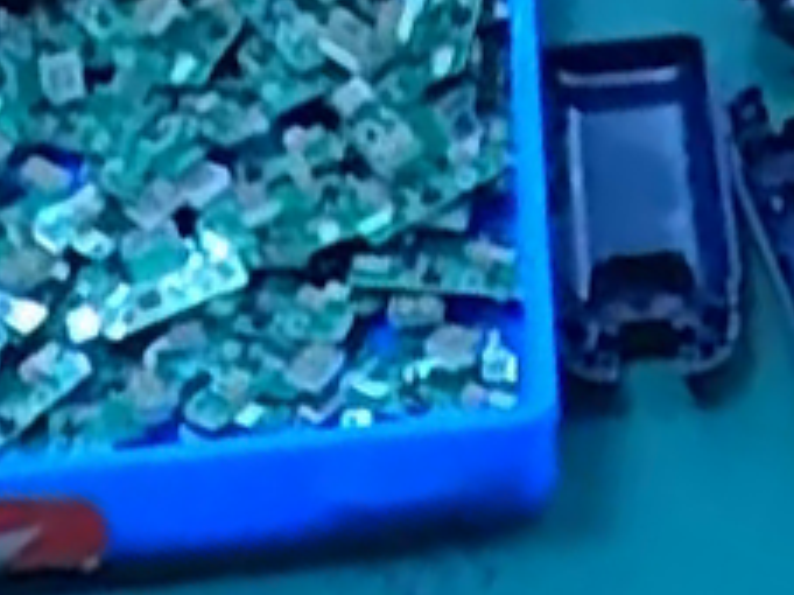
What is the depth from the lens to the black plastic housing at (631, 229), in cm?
49.7
